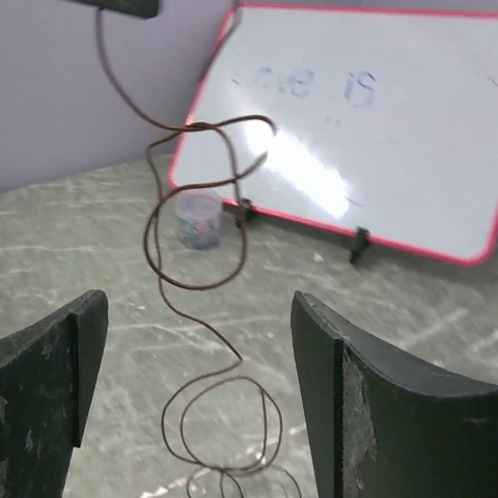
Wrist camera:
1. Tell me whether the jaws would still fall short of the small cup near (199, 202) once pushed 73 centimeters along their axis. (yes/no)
No
